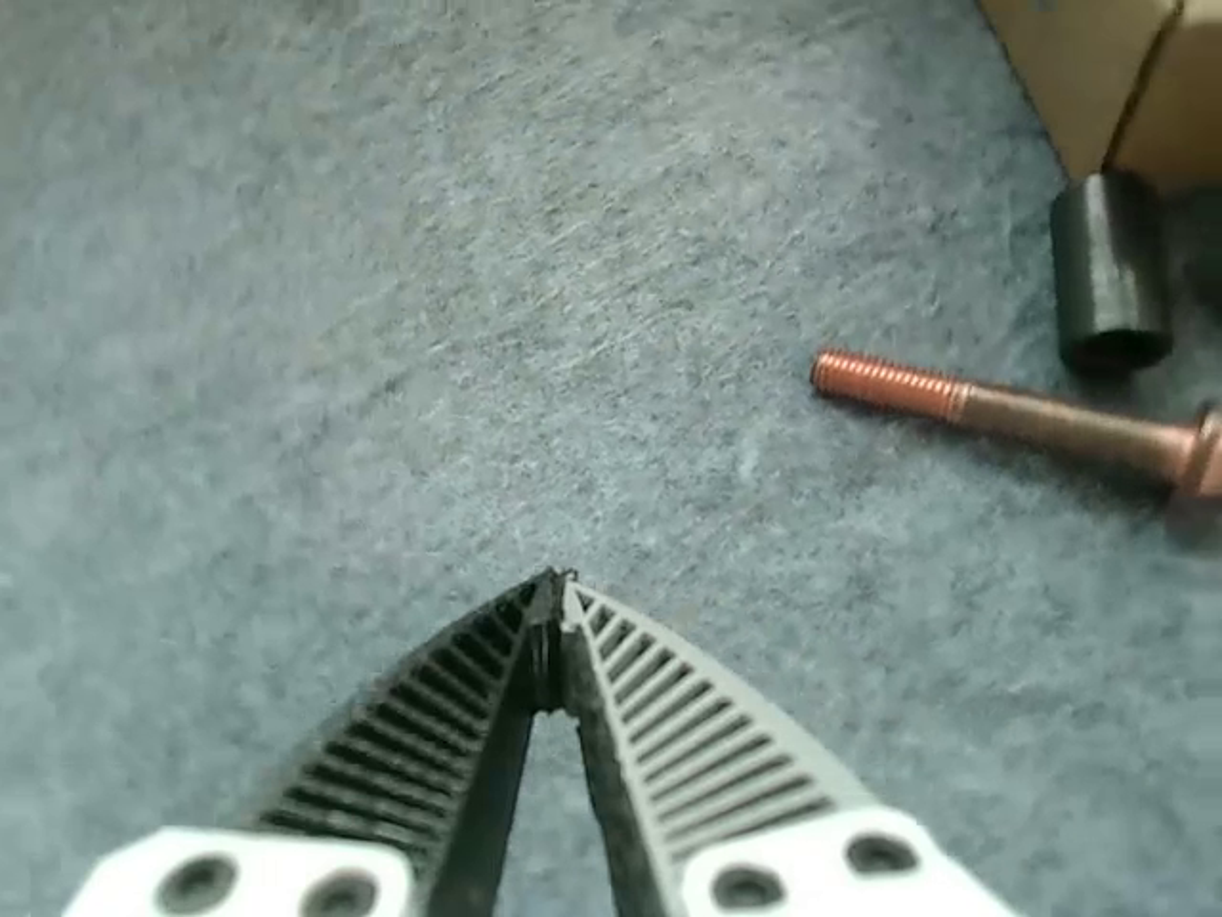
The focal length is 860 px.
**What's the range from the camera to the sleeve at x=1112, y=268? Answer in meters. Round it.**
0.16 m

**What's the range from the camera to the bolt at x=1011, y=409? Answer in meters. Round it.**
0.16 m

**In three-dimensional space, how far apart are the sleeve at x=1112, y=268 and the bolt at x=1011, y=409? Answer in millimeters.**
31 mm

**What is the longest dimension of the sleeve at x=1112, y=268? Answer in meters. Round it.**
0.04 m

